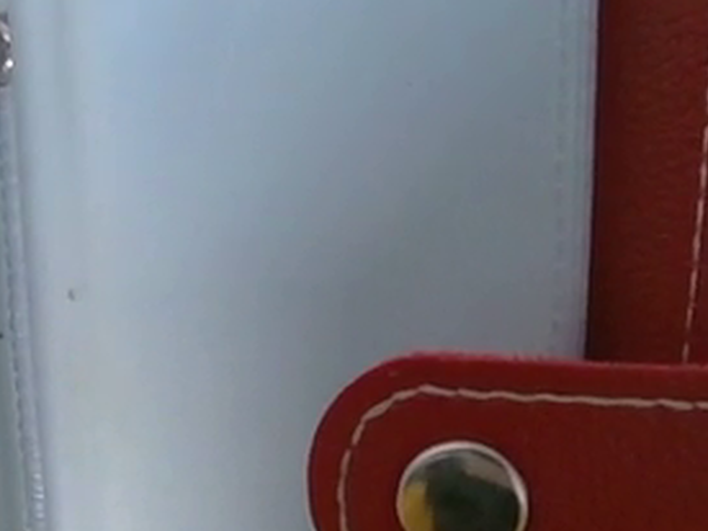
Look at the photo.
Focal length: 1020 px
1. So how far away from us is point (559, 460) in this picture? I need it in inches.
It's roughly 2.8 inches from the lens.
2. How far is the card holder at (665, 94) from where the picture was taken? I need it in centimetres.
About 8.3 centimetres from the camera.
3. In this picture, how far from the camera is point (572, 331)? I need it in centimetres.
Somewhere near 8.5 centimetres.
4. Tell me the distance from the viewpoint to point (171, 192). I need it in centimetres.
Depth: 10.1 centimetres.
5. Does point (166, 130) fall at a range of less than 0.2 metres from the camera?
Yep
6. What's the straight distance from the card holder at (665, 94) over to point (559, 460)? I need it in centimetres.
The distance is about 3.1 centimetres.
